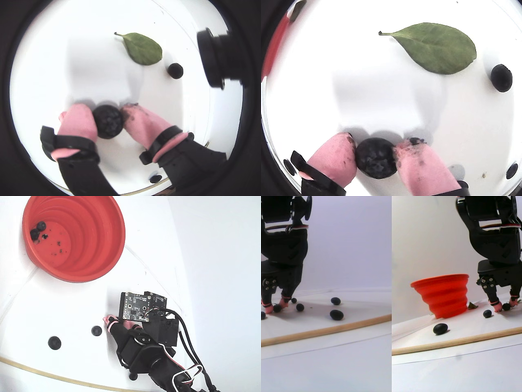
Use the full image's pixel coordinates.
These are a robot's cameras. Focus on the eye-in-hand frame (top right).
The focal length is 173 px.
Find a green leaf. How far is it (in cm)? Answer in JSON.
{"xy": [436, 47], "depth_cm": 12.2}
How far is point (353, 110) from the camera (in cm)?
11.9
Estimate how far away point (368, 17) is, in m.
0.12
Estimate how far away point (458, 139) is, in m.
0.12
